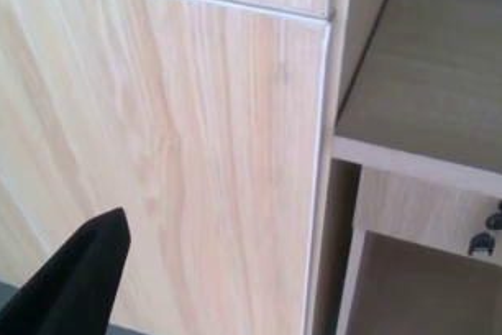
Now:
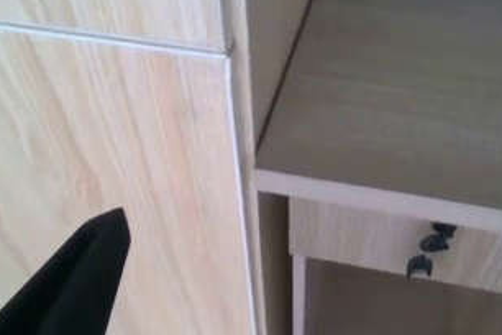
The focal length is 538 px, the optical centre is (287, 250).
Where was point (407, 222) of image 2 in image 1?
[475, 199]
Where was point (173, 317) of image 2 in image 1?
[226, 285]
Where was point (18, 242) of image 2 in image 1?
[91, 198]
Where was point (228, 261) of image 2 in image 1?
[292, 230]
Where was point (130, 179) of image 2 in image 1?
[212, 140]
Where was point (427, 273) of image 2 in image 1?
[488, 252]
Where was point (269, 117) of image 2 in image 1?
[350, 91]
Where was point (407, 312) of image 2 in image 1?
[448, 308]
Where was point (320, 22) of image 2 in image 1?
[400, 7]
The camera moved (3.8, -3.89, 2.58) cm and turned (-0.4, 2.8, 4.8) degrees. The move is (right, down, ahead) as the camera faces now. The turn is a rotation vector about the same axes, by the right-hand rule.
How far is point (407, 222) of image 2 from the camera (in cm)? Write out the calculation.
In image 1: (475, 199)
Lens distortion: small
Corrected for the turn = (475, 199) rotated by (0.4, -2.8, -4.8) degrees = (441, 182)
Shift in y = 182 - 222 = -40 px
Pixels from centre = 182 - 250 = -68 px
Depth = (focal length × move down - pixels from centre × move ahead) / shift = (538 × (-3.89) - (-68) × 2.58) / (-40) = (-2092.82 - (-175.44)) / (-40) = -1917.38 / (-40) = 47.9 cm
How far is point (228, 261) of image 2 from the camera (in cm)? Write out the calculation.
In image 1: (292, 230)
Lens distortion: small
Corrected for the turn = (292, 230) rotated by (0.4, -2.8, -4.8) degrees = (264, 227)
Shift in x = 264 - 228 = 36 px
Pixels from centre = 264 - 287 = -23 px
Depth = (focal length × move right - pixels from centre × move ahead) / shift = (538 × 3.8 - (-23) × 2.58) / 36 = (2044.4 - (-59.34)) / 36 = 2103.74 / 36 = 58.4 cm
